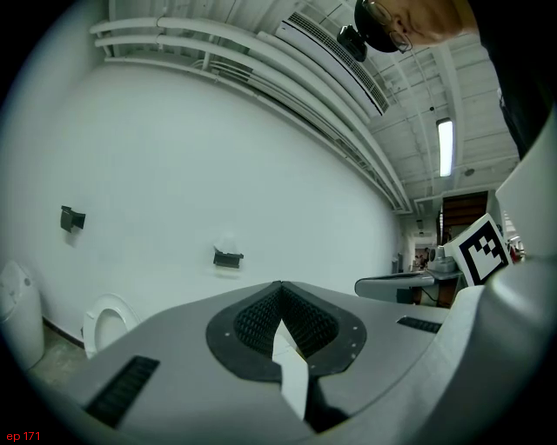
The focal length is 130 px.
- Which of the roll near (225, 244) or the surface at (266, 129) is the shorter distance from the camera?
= roll near (225, 244)
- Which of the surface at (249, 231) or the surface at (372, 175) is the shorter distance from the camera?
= surface at (249, 231)
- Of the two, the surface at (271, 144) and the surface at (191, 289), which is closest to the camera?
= surface at (191, 289)
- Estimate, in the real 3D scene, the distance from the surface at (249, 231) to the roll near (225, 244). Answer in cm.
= 19.2
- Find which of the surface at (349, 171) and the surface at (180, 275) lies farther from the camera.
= surface at (349, 171)
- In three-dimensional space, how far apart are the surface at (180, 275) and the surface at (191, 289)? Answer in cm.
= 11.8
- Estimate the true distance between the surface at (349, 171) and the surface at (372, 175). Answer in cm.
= 67.1
